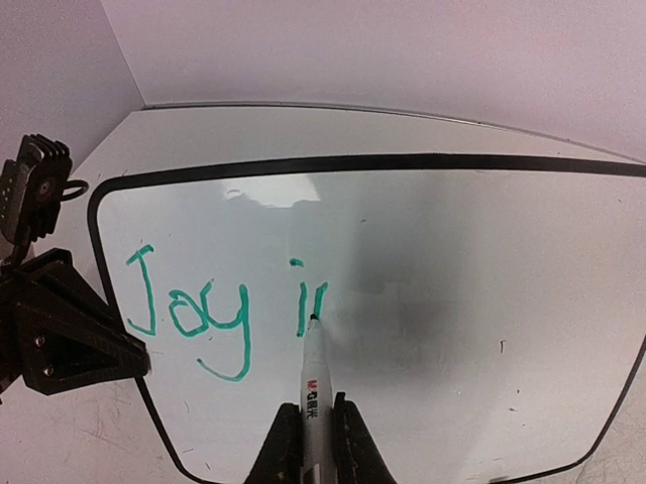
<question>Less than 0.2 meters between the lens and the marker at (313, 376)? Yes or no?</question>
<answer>Yes</answer>
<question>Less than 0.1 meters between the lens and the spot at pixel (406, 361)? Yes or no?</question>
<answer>No</answer>
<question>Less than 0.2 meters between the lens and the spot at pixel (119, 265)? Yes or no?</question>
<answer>Yes</answer>
